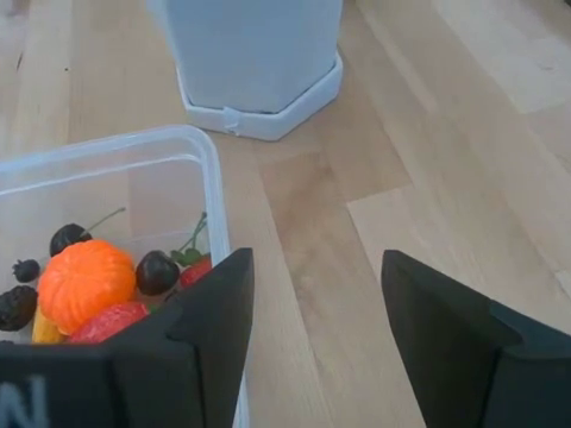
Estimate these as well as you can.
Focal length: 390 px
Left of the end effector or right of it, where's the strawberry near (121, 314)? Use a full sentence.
To line up with the strawberry near (121, 314), the gripper must shift left.
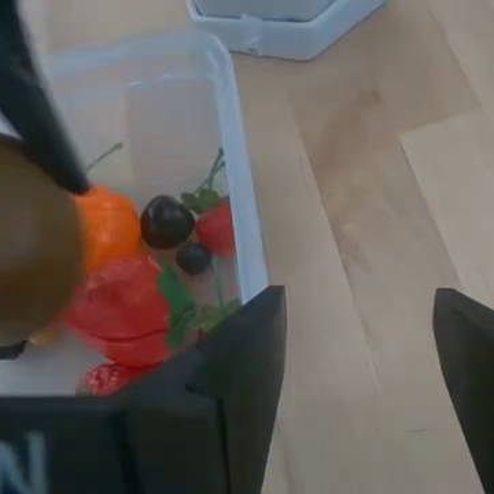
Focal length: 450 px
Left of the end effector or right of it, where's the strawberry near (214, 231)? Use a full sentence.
To line up with the strawberry near (214, 231), the gripper must shift left.
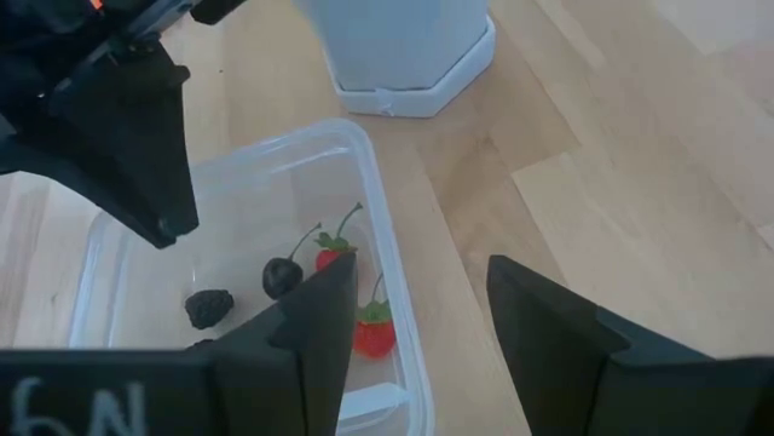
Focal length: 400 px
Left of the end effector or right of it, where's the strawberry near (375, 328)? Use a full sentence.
To line up with the strawberry near (375, 328), the gripper must shift left.
